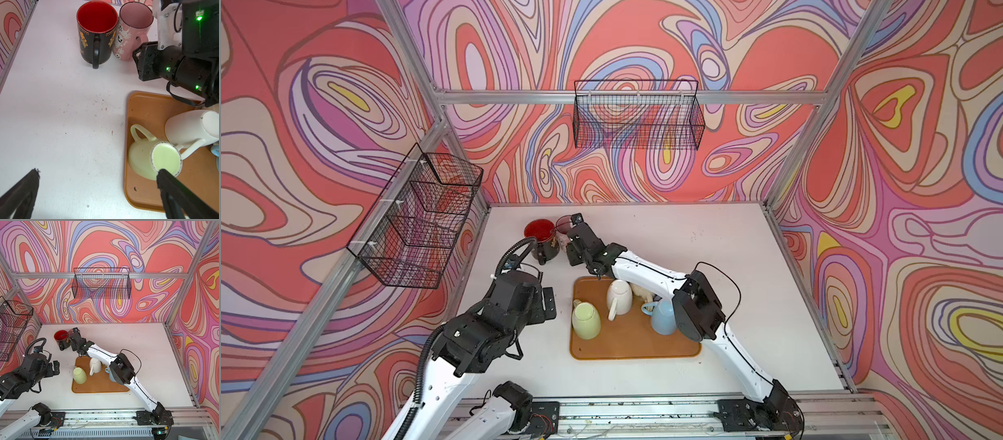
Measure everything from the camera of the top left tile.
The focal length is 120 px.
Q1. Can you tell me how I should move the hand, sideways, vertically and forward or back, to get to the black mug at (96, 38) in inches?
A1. 0.1 in left, then 3.7 in up, then 10.6 in forward.

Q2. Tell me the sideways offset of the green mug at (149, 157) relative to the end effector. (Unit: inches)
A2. 3.6 in right.

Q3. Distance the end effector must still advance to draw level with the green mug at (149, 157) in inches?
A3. ~3.7 in.

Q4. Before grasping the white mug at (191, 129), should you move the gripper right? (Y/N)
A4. Y.

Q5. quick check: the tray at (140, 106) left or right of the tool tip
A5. Right.

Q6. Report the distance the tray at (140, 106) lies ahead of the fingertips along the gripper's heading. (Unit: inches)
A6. ~10.0 in.

